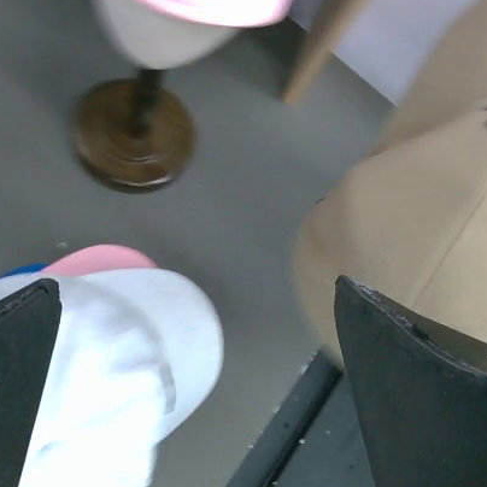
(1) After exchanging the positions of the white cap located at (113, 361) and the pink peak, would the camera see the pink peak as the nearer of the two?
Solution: yes
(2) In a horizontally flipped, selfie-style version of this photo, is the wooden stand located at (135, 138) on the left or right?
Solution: right
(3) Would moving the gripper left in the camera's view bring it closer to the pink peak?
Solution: yes
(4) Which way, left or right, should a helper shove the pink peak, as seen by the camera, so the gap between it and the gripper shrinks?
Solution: right
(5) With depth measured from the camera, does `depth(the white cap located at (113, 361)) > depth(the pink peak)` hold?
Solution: no
